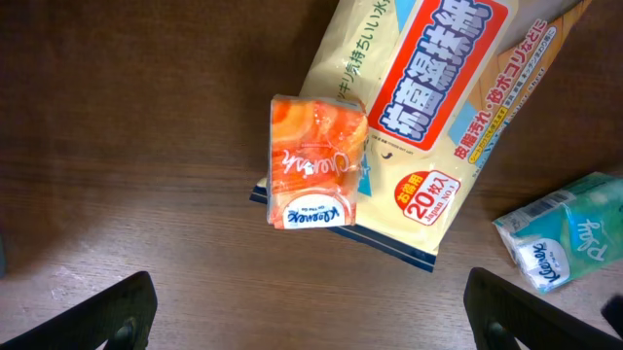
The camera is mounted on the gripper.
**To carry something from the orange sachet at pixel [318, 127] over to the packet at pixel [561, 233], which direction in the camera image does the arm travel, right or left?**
right

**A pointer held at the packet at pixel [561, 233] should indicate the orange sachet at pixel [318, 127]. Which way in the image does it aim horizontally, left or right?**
left

